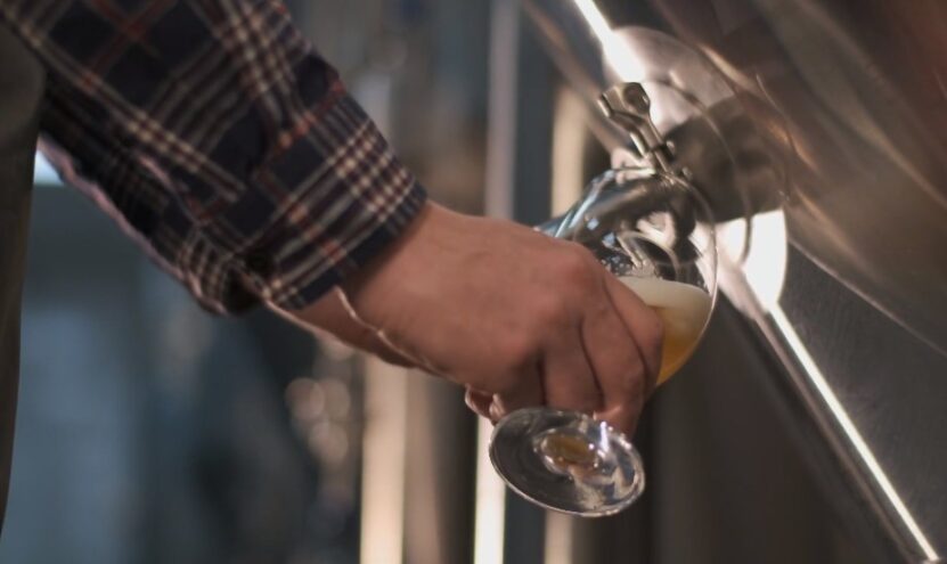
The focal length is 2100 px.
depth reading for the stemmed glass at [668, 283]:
91.8 centimeters
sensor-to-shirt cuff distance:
88.1 centimeters
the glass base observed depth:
87.0 centimeters
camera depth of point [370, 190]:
88.9 centimeters
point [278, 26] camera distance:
87.5 centimeters
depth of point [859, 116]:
87.5 centimeters
